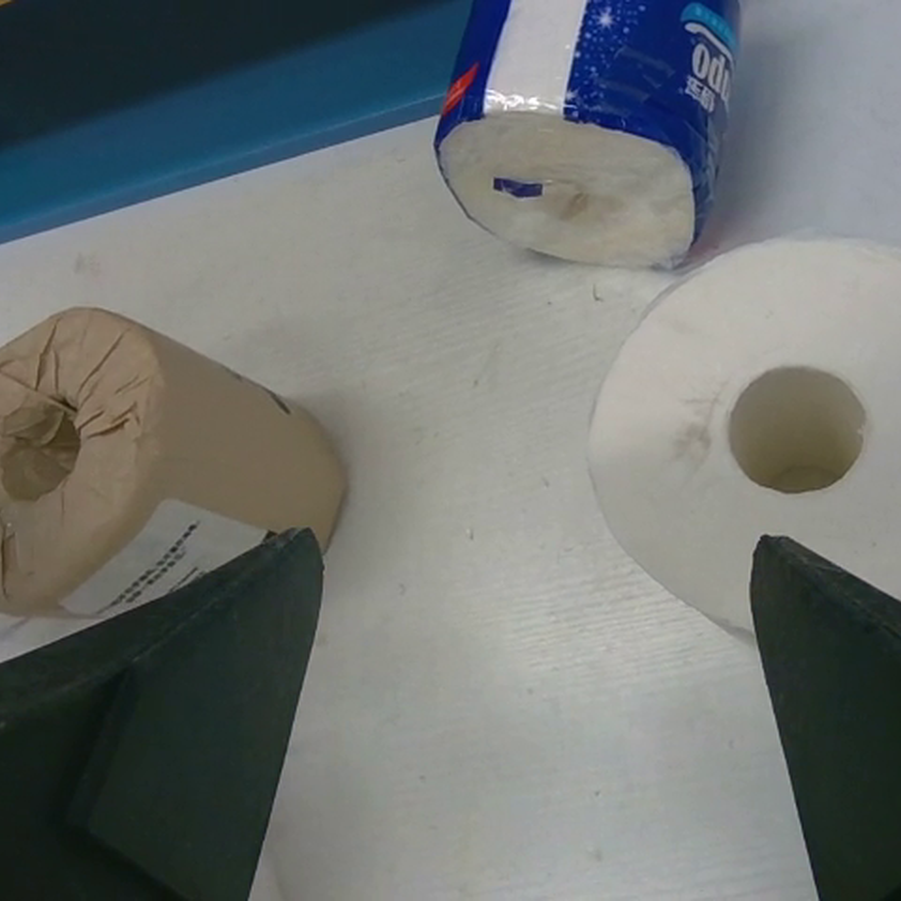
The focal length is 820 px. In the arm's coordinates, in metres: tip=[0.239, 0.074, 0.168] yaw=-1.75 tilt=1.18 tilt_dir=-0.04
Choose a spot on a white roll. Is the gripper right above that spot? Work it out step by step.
White roll: pixel (811, 442)
Spot straight below the gripper: (686, 619)
Gap right in the picture ~ 0.051 m
Gap up in the picture ~ 0.050 m
Picture right, in the arm's axes = (cos(yaw), sin(yaw)) = (cos(-1.75), sin(-1.75)) = (-0.178, -0.984)
Picture up, in the arm's axes = (-sin(yaw), cos(yaw)) = (0.984, -0.178)
Move = gap right * picture right + gap up * picture up = 0.051 * (-0.178, -0.984) + 0.050 * (0.984, -0.178) = (0.040, -0.059) m
Target = tip + move = (0.239, 0.074) + (0.040, -0.059) = (0.279, 0.015) m
Distance to move = sqrt(0.040**2 + (-0.059)**2) = 0.071 m
Lined up (within 0.02 m)? 0.071 >= 0.02, so no
